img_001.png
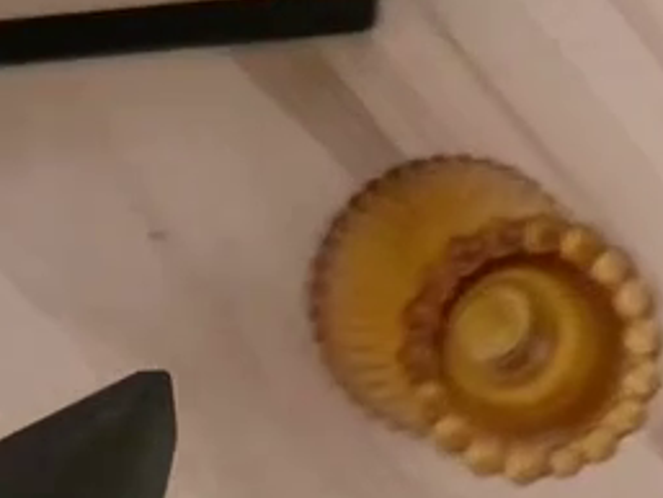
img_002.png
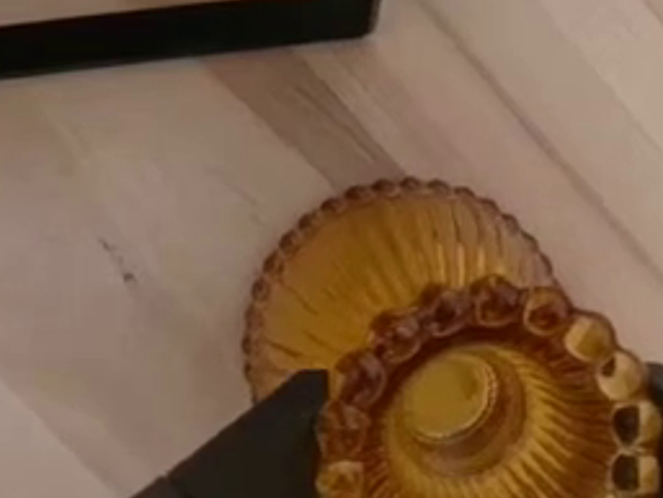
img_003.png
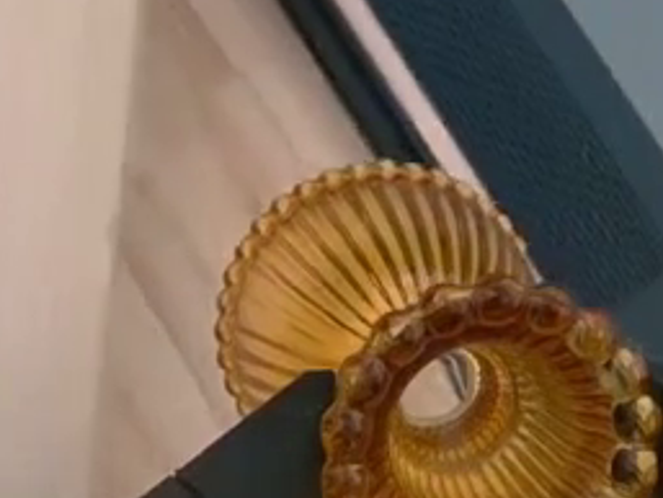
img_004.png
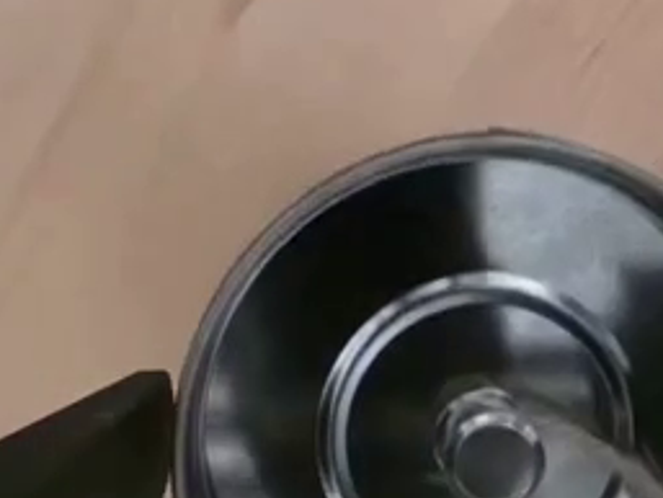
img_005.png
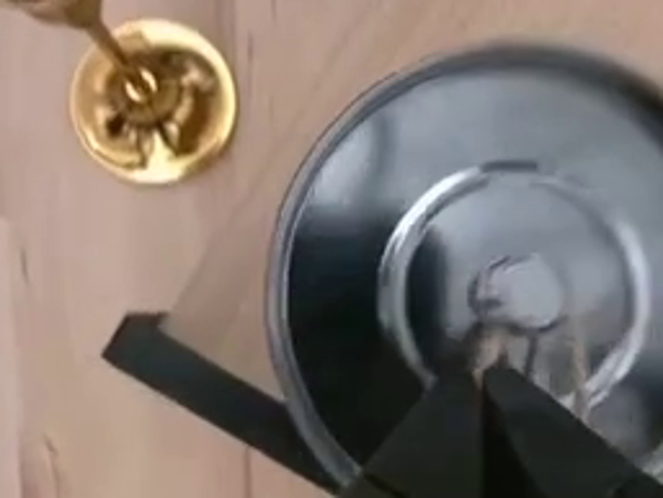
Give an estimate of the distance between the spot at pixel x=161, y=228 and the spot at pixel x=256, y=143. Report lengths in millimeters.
53 millimeters
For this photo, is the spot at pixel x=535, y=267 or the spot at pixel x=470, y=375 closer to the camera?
the spot at pixel x=470, y=375
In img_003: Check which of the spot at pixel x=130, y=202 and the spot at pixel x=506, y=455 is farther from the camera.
the spot at pixel x=130, y=202
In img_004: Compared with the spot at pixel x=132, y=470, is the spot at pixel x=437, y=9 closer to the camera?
no
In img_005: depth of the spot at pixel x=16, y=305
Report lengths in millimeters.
351 millimeters
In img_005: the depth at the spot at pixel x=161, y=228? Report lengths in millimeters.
354 millimeters
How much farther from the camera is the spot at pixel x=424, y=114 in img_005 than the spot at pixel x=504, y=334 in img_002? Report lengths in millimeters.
31 millimeters
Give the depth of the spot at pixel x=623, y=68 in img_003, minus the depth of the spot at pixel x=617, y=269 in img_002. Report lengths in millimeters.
1261 millimeters
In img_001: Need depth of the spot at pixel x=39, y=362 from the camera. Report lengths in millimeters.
208 millimeters
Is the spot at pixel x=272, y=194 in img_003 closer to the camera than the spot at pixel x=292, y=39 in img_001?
no
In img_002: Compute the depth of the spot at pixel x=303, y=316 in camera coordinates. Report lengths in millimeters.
160 millimeters
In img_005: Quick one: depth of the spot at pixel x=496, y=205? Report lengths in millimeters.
128 millimeters
